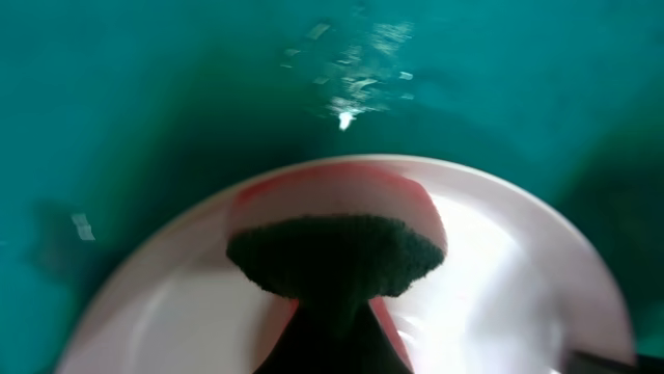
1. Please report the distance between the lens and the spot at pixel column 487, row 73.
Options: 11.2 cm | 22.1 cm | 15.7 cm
11.2 cm
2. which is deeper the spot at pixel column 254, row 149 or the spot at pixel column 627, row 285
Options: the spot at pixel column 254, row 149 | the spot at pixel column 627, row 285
the spot at pixel column 627, row 285
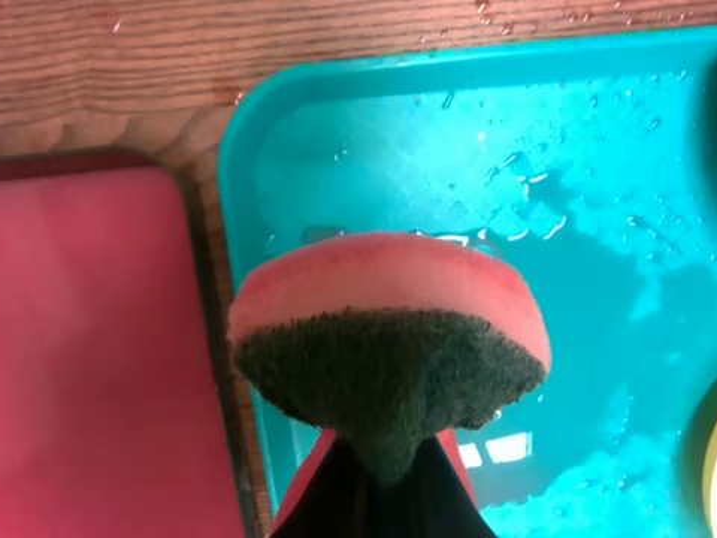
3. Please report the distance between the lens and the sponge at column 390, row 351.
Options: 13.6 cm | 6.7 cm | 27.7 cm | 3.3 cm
6.7 cm
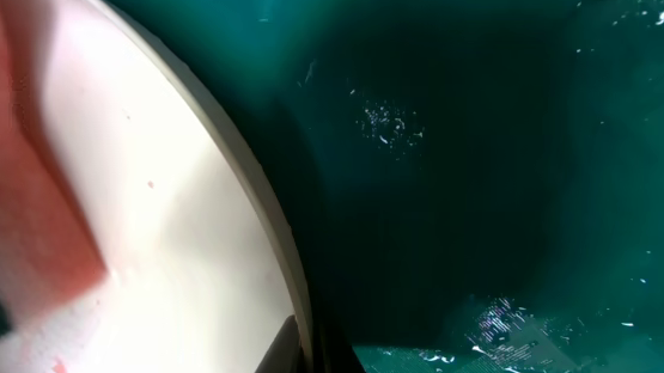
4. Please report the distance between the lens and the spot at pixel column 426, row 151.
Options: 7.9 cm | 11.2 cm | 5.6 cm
7.9 cm
